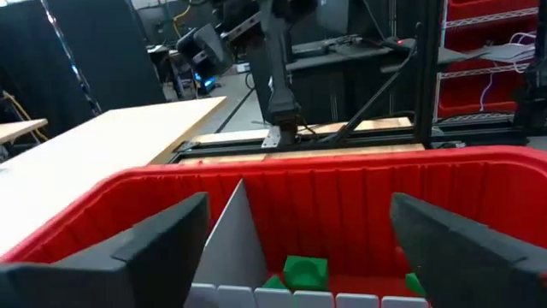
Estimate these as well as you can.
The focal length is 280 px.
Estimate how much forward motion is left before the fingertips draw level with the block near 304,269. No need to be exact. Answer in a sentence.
The fingertips would draw level with the block near 304,269 after a forward move of 9 inches.
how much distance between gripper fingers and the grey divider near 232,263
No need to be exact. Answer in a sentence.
From the end effector fingertips to the grey divider near 232,263 it is 10 inches.
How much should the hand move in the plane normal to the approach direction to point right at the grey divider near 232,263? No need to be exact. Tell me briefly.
Go 2 inches left and 7 inches down.
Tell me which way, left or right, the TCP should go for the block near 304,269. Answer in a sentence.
Relative to the gripper, the block near 304,269 is on the right.
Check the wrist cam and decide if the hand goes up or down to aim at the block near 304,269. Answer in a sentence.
As shown by the wrist cam, the gripper reaches the block near 304,269 in aim by moving down.
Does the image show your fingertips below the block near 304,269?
No.
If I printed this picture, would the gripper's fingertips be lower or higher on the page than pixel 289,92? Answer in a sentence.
In the picture, the gripper's fingertips appear lower than pixel 289,92.
